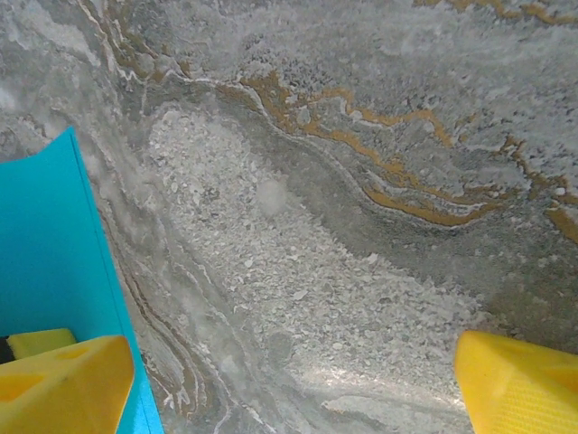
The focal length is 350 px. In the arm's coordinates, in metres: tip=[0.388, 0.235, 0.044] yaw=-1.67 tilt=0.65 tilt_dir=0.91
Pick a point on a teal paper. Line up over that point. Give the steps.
Teal paper: at (59, 282)
Going straight down, the gripper lands at: (335, 318)
Gap right in the image ≈ -0.169 m
Gap up in the image ≈ -0.012 m (measured parallel to the ground, though from here the point appears above the landing spot)
Image right, in the arm's axes = (cos(yaw), sin(yaw)) = (cos(-1.67), sin(-1.67)) = (-0.099, -0.995)
Image up, in the arm's axes = (-sin(yaw), cos(yaw)) = (0.995, -0.099)
Move = gap right · image right + gap up · image up = -0.169 · (-0.099, -0.995) + (-0.012) · (0.995, -0.099) = (0.005, 0.169) m
Goal = tip + move = (0.388, 0.235) + (0.005, 0.169) = (0.393, 0.404) m
Distance to move = √(0.005² + 0.169²) = 0.169 m
Lined up before moving (within 0.02 m)? 0.169 ≥ 0.02, so no
